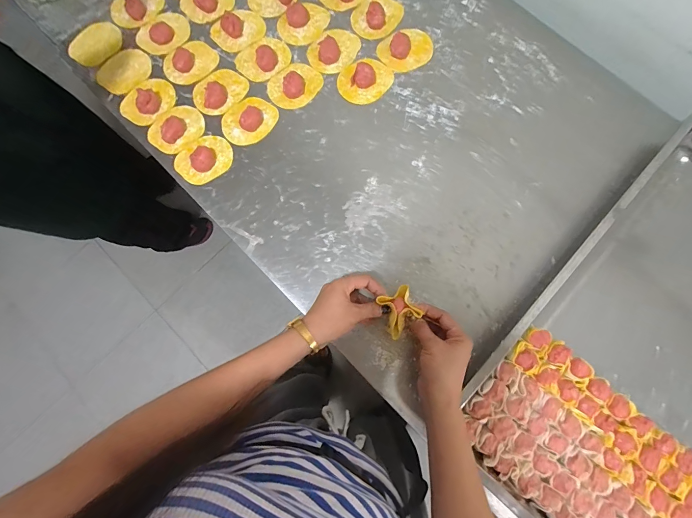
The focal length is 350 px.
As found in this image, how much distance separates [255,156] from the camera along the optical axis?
54.0 cm

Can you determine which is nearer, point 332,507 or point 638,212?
point 332,507

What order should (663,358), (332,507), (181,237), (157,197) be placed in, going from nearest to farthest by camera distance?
(332,507)
(663,358)
(157,197)
(181,237)

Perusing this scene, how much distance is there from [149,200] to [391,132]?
944mm

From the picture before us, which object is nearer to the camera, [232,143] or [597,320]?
[597,320]

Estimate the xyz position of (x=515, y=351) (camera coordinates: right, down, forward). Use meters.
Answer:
(0.217, 0.119, 0.445)

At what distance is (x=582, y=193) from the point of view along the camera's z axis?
516 millimetres

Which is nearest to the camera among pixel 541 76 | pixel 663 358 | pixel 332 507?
pixel 332 507

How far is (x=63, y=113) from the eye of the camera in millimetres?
762

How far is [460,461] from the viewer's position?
13.74 inches

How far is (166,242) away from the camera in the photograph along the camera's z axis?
127.5cm

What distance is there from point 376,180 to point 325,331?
248 millimetres

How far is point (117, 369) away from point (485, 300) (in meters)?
1.298

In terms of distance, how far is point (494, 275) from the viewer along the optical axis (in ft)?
1.631

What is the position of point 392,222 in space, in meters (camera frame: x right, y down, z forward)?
(0.069, -0.054, 0.514)

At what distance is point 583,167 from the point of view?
1.707ft

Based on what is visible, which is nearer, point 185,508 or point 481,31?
point 185,508

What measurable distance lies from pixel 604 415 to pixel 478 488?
212 mm

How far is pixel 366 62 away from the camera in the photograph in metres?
0.553

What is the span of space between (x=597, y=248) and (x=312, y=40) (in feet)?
1.802

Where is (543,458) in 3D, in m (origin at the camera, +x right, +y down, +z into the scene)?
(0.237, 0.239, 0.418)

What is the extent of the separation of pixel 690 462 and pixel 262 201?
0.637 metres

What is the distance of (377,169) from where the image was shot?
1.756 feet
